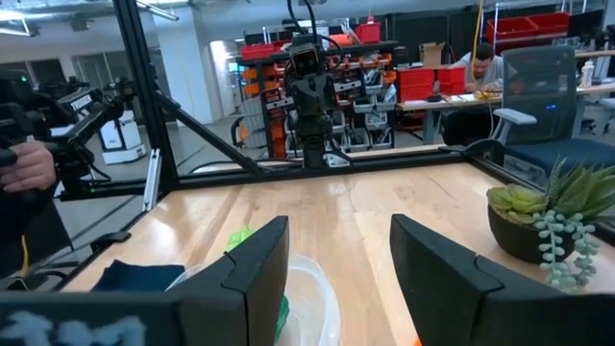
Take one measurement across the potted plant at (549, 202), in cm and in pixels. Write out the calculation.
True span ≈ 12.2 cm
Opposite edges: (540, 267), (556, 163)
Span in pixels = sqrt((556 - 540)^2 + (267 - 163)^2) = 105 px
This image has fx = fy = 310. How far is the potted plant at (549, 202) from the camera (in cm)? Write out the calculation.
Distance from the camera = focal length * true span / span in pixels = 310 * 12.2 / 105 = 36.0 cm
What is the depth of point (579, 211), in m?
0.326
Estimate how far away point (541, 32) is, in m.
3.468
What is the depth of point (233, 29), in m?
4.672
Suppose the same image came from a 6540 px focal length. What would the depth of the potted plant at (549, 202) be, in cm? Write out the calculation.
Distance from the camera = focal length * true span / span in pixels = 6540 * 12.2 / 105 = 759.9 cm
